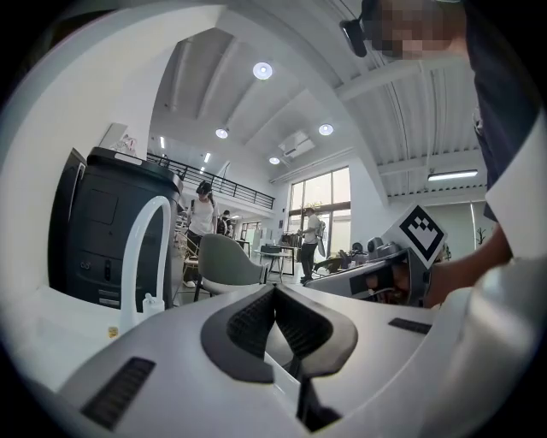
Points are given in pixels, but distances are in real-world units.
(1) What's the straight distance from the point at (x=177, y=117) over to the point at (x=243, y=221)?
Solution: 5.82 metres
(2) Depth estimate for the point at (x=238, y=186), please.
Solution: 5.90 metres
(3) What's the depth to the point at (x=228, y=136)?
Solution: 4.94 metres
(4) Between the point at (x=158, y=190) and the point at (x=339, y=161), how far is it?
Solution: 5.82 metres
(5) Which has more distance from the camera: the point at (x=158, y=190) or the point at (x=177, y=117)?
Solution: the point at (x=177, y=117)
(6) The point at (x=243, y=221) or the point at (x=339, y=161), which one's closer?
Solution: the point at (x=339, y=161)
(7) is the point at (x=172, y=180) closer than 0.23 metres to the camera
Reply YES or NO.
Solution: NO
